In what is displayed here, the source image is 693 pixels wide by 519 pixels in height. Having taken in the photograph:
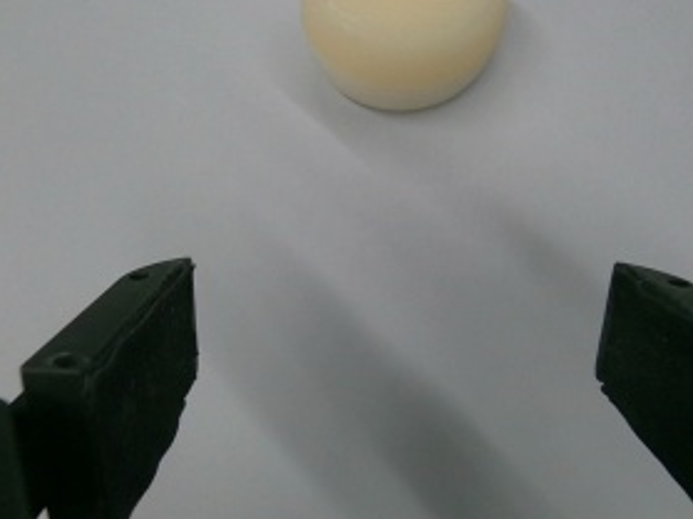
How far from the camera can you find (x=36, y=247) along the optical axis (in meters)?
0.18

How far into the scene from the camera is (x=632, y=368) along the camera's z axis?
87 mm

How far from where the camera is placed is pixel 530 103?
0.18 meters

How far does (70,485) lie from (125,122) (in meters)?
0.15

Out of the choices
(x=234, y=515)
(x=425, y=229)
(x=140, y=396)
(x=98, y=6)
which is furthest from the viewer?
(x=98, y=6)

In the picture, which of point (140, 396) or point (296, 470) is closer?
point (140, 396)

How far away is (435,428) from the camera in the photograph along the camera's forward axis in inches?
6.02

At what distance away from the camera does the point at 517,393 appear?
0.506ft

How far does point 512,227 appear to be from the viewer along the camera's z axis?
0.17 m

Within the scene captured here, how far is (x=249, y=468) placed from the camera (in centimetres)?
15.4

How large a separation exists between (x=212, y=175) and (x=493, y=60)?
0.11 meters

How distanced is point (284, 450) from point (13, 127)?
151 millimetres

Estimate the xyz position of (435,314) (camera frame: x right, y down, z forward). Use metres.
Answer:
(0.027, 0.016, 0.163)

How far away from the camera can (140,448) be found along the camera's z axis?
2.87 inches

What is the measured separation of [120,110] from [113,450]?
157 millimetres

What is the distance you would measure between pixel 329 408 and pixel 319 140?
0.289 ft

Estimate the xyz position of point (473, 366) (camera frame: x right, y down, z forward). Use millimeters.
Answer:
(37, 31, 157)

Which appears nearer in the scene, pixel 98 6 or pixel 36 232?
pixel 36 232

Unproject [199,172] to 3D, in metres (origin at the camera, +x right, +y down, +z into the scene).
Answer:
(-0.050, -0.030, 0.183)

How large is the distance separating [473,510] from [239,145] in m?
0.13

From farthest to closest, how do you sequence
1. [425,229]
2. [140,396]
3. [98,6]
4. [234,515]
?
[98,6], [425,229], [234,515], [140,396]

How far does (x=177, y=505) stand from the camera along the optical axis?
0.498 ft

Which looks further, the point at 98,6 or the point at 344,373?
the point at 98,6
